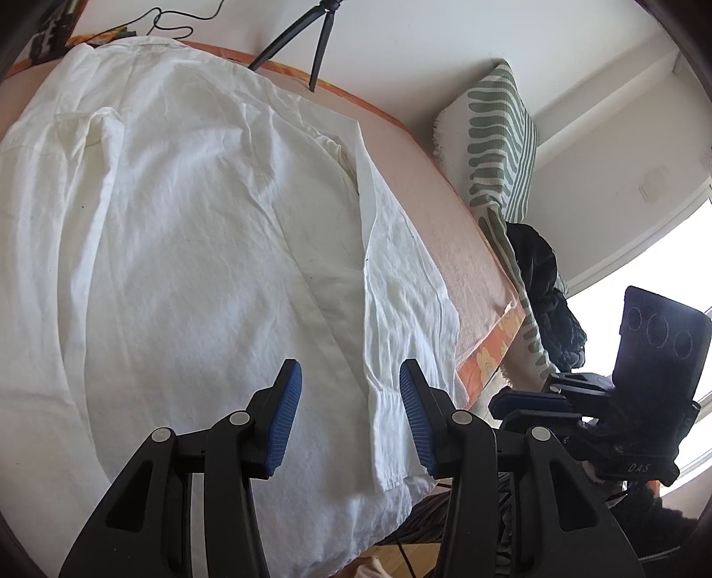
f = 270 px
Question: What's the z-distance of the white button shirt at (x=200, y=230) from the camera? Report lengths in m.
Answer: Depth: 0.138 m.

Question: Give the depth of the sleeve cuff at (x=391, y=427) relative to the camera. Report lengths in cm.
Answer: It's 15.7 cm away.

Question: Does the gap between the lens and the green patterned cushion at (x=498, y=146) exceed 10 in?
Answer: yep

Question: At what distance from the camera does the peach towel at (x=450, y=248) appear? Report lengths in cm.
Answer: It's about 38.0 cm away.

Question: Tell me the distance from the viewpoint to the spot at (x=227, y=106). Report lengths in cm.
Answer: The depth is 19.0 cm.

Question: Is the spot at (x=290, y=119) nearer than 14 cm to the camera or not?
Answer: nope

